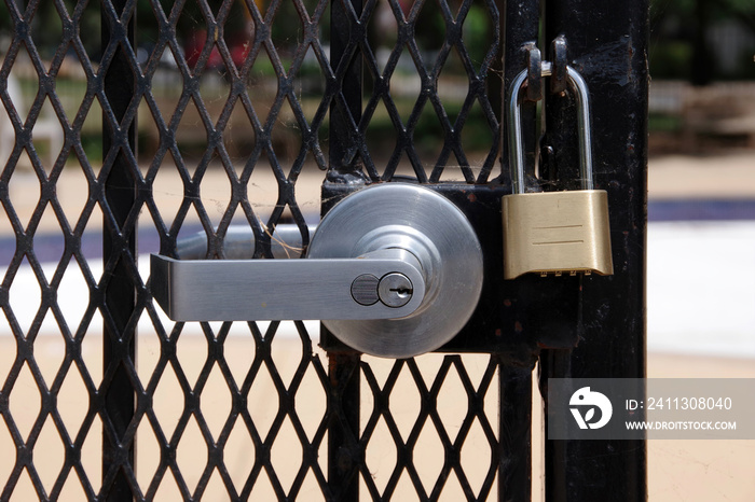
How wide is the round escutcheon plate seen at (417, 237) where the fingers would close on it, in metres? It measures about 0.09 m.
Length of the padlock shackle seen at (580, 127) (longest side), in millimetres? That's around 67 mm.
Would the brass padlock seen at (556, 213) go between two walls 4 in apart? Yes.
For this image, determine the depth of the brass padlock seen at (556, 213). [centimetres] Around 60 cm.
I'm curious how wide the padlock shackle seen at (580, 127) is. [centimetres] Probably around 4 cm.
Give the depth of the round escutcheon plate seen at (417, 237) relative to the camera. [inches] I'd say 24 in.
